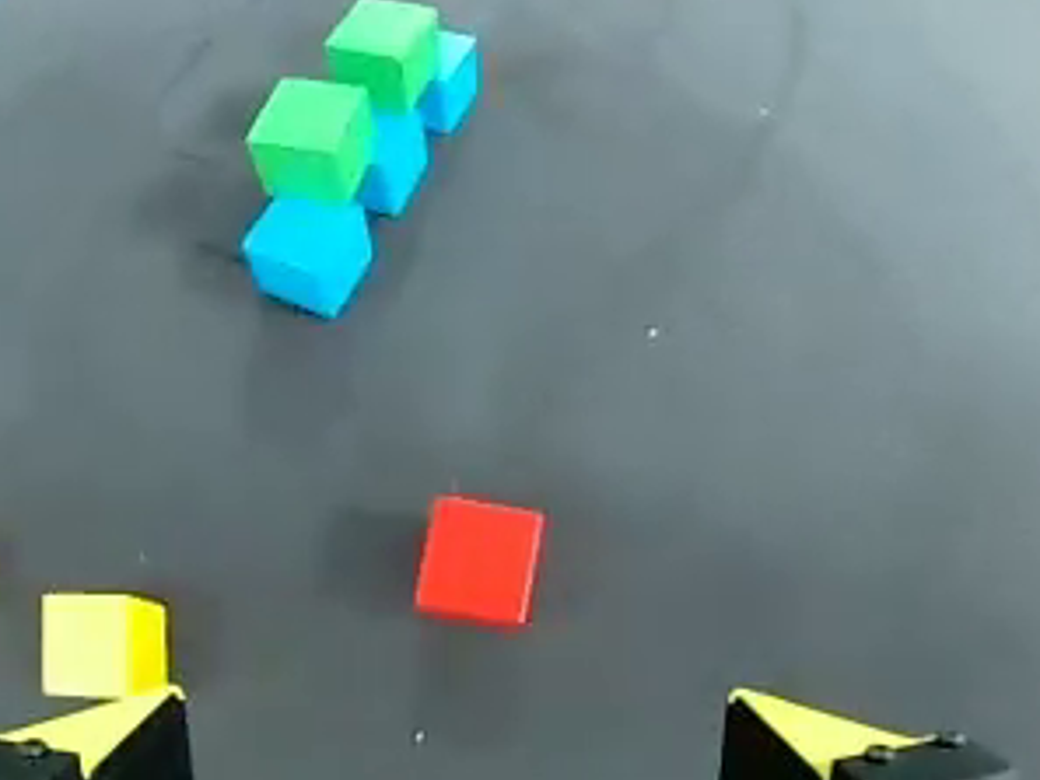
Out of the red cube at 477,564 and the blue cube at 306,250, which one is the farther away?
The blue cube

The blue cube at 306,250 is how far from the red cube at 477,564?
Around 11.3 centimetres

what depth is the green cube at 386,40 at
Around 22.2 centimetres

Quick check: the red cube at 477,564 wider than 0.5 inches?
Yes

